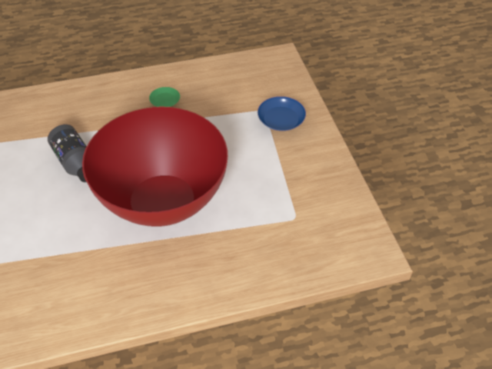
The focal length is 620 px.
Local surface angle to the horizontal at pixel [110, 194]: 55°
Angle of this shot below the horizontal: 50°
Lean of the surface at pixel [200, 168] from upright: 38°
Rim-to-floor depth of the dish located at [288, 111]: 1.6 centimeters
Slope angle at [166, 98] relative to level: 0°
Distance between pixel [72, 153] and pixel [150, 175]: 14.4 centimeters
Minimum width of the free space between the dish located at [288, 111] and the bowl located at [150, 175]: 15.6 centimeters
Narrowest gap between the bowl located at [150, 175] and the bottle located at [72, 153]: 3.5 centimeters
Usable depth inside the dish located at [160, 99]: 0.7 centimeters
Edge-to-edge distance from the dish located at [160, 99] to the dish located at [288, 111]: 16.5 centimeters
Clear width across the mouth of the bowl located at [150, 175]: 23.6 centimeters
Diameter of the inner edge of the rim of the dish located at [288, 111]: 9.5 centimeters
